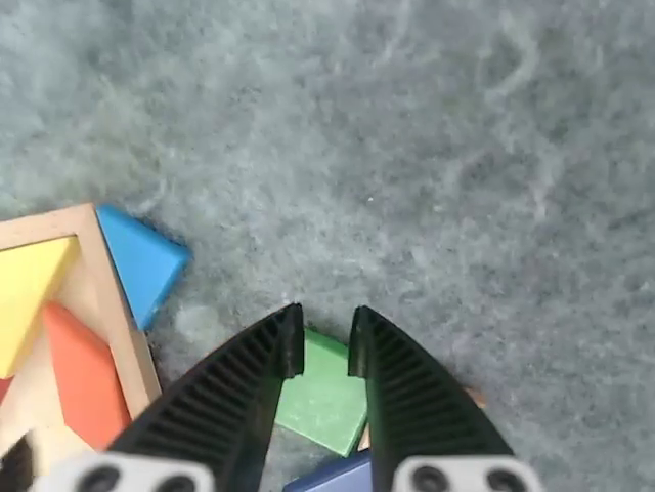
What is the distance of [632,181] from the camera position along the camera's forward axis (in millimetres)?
142

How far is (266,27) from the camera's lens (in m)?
0.15

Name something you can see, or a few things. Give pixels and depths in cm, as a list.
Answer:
- green square (321, 401): 16.5 cm

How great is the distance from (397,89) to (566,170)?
2.30 inches

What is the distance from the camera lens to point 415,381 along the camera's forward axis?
100mm

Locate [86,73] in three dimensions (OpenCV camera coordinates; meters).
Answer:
(-0.089, -0.061, 0.164)

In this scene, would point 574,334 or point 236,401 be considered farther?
point 574,334

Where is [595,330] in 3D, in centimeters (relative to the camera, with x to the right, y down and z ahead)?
(8.5, 2.8, 15.3)

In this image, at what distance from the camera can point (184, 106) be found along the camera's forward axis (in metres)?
0.16

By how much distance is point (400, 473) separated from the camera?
0.08 meters

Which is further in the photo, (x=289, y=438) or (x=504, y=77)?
(x=289, y=438)

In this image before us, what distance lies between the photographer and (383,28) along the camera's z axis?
0.475 feet

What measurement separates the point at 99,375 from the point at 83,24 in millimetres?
128

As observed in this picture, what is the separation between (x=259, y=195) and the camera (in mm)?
163

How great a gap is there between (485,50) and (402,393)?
0.10 metres

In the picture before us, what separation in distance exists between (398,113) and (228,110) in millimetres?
58

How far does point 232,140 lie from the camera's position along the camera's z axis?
16.0cm

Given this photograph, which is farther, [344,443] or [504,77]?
[344,443]
